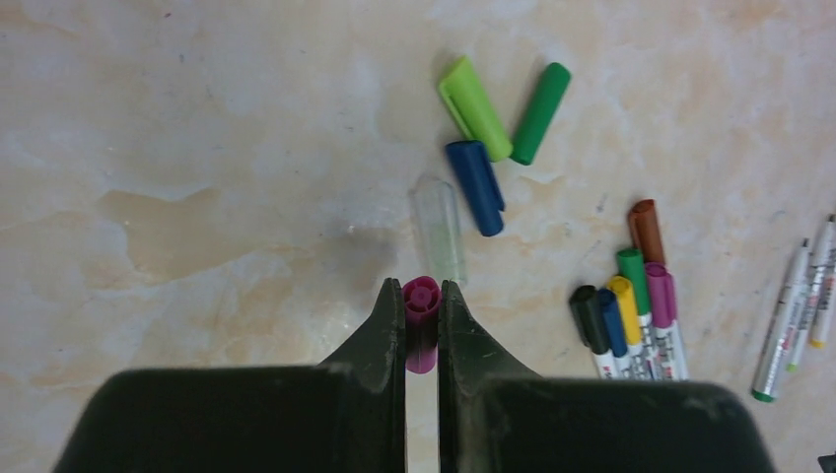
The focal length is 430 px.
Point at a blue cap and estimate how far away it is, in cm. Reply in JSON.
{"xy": [465, 152], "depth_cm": 16.0}
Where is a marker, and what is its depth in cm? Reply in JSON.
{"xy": [791, 300], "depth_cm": 32.8}
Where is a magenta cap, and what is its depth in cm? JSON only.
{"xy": [660, 280], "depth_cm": 22.6}
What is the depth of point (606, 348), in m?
0.228
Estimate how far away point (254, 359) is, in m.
0.150
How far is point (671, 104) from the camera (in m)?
0.226
